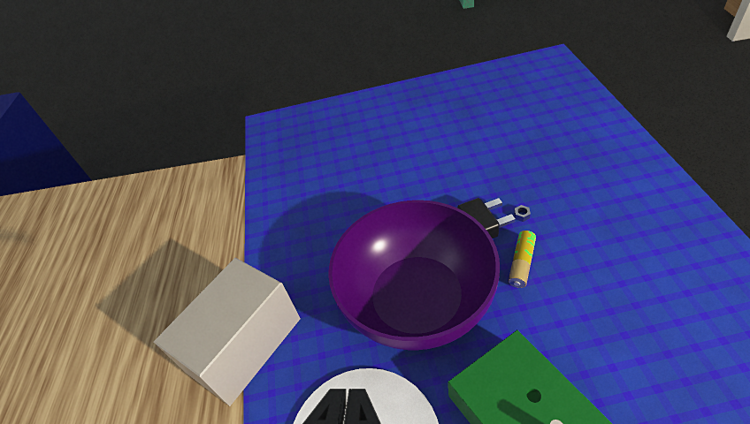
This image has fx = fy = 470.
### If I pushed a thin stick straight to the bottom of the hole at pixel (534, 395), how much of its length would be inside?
0.2 inches

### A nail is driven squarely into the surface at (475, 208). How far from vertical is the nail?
0 deg

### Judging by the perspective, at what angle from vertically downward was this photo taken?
43 deg

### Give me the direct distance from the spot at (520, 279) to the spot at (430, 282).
2.8 inches

